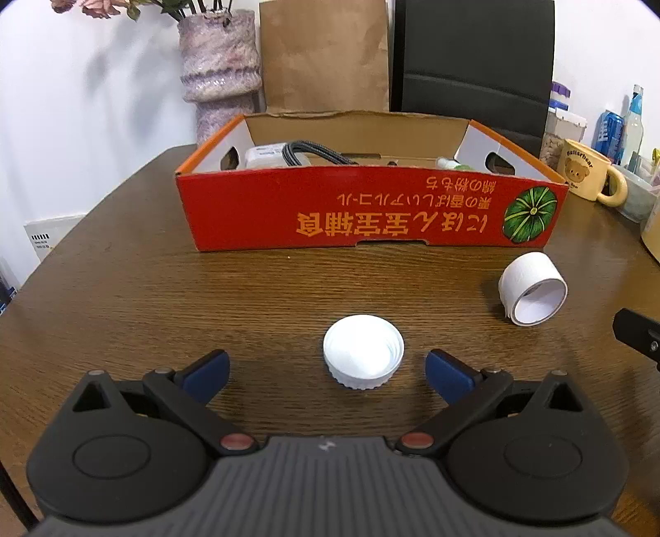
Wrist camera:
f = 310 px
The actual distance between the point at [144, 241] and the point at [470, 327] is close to 289 millimeters.
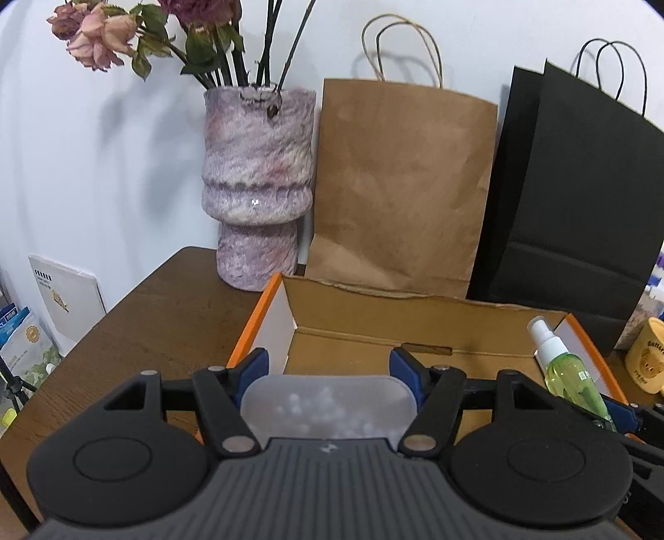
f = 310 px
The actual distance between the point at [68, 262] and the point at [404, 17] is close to 921 millimeters.
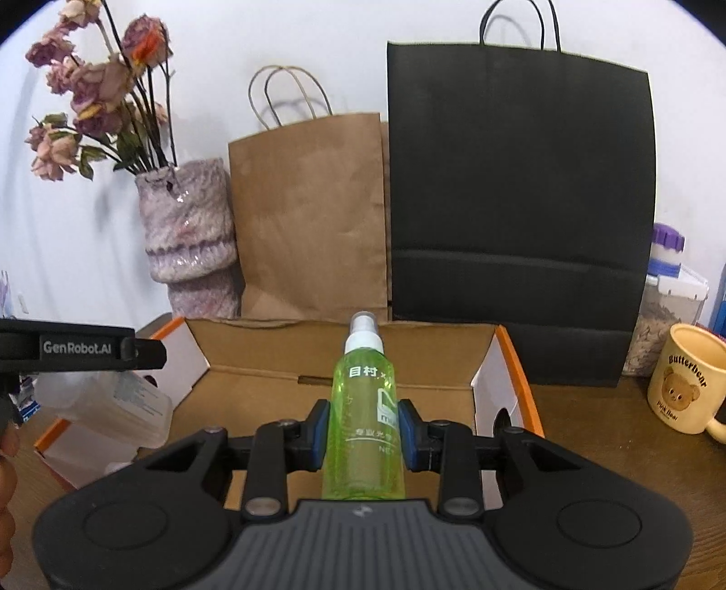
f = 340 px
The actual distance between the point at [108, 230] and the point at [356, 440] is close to 736 millimeters.
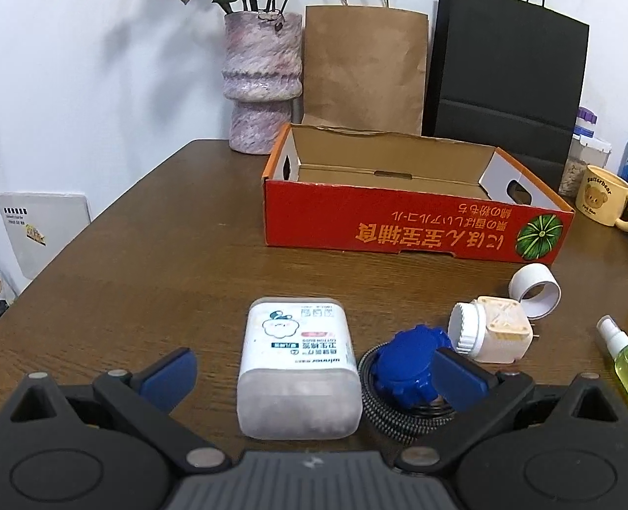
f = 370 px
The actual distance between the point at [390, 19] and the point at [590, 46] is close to 431 millimeters.
